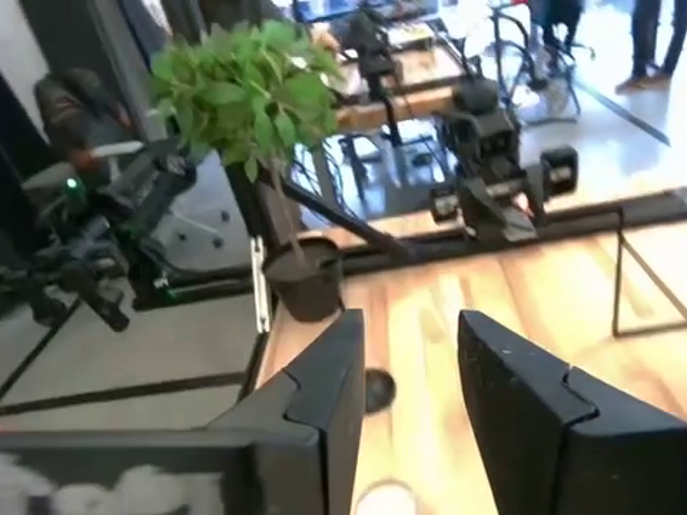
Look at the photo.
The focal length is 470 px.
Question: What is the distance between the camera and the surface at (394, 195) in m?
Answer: 2.6

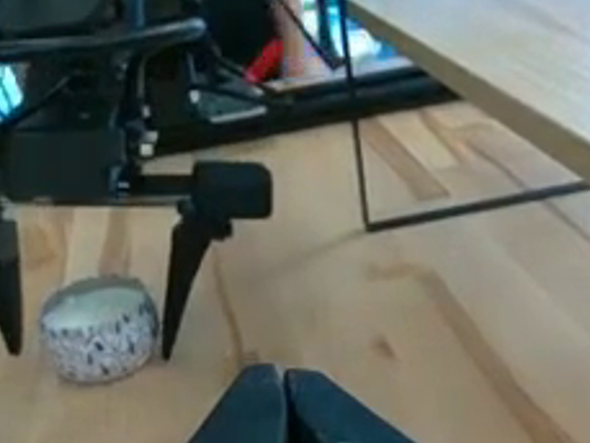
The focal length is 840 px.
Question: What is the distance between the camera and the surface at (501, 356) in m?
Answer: 0.4

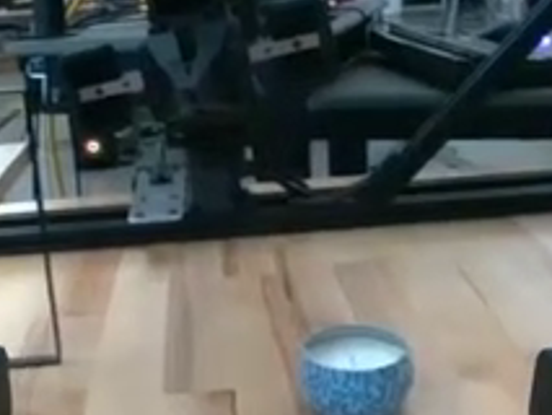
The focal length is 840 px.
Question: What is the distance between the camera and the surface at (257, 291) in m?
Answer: 0.6

